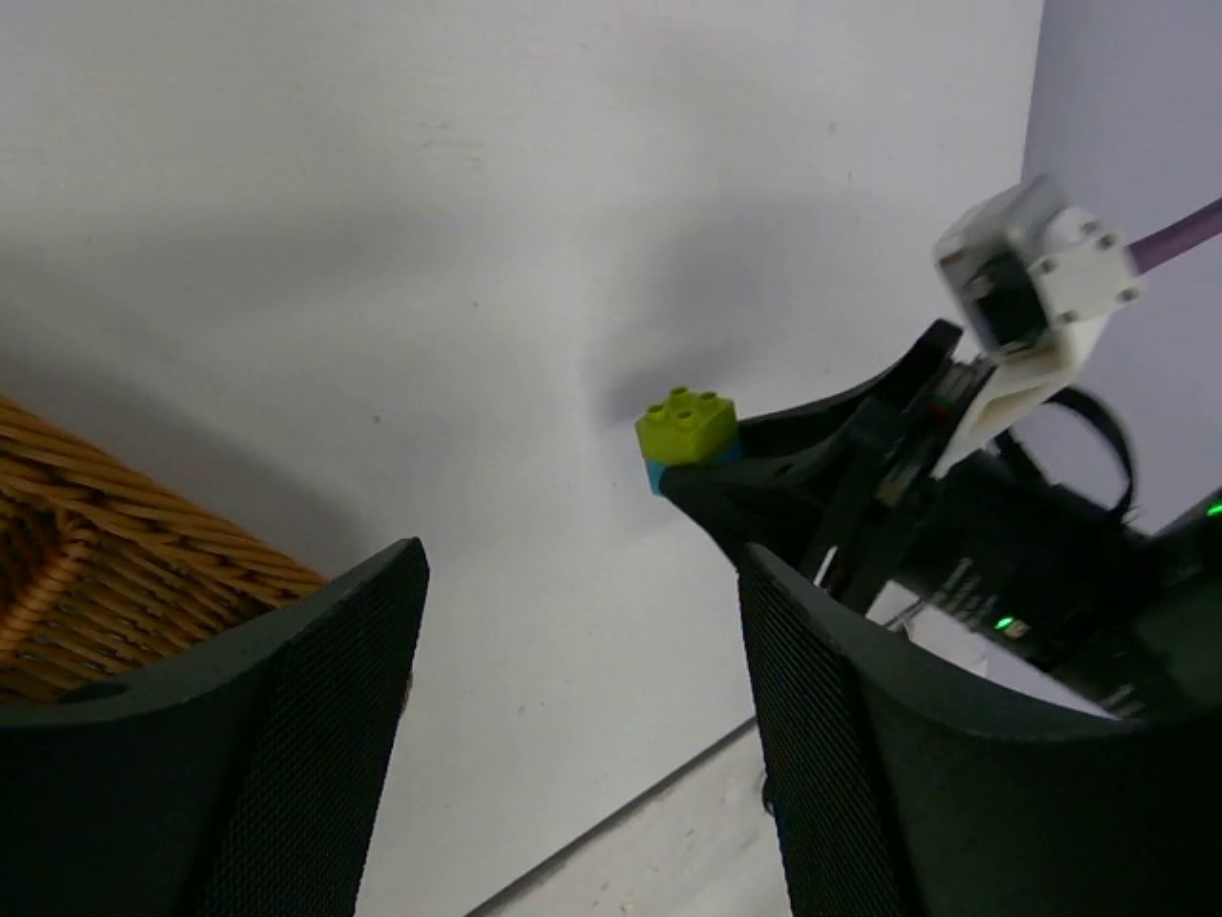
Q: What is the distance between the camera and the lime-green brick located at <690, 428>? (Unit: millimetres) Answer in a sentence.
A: Seen from the camera, the lime-green brick located at <690, 428> lies at a depth of 310 millimetres.
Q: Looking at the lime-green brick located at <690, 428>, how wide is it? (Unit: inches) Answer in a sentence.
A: The span of the lime-green brick located at <690, 428> from edge to edge is 1.7 inches.
